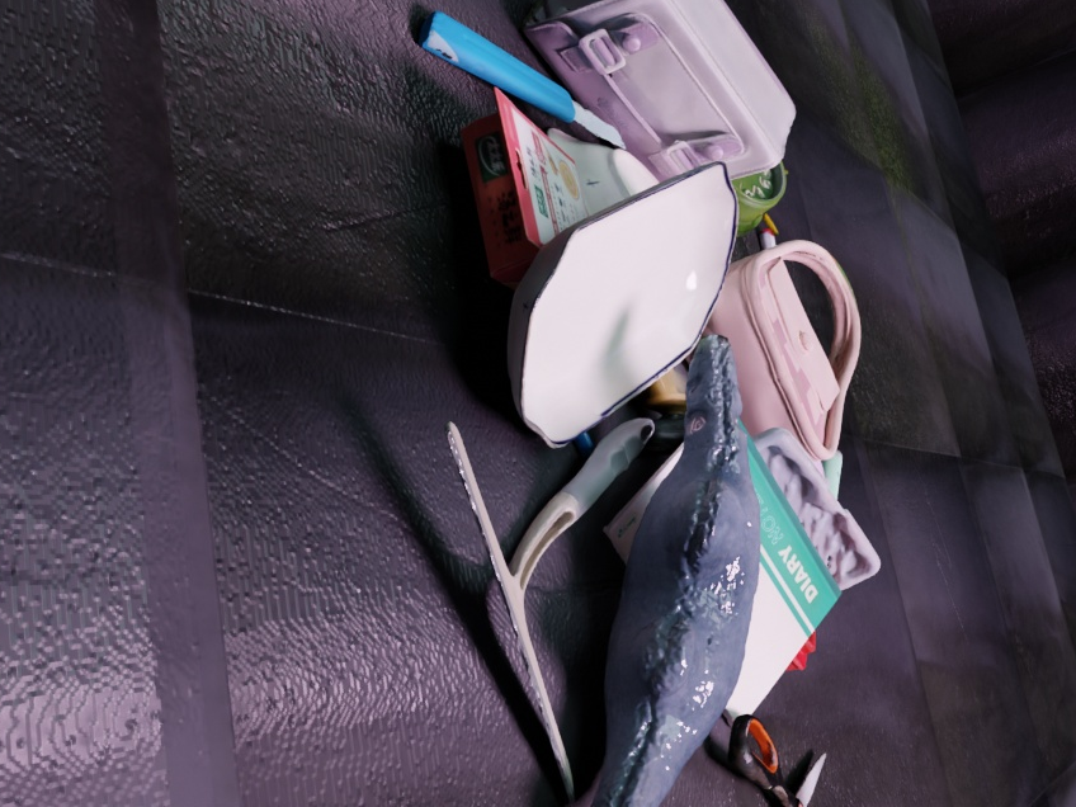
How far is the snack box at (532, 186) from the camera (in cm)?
78.8
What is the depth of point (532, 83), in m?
0.857
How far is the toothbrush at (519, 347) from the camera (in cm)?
79.9
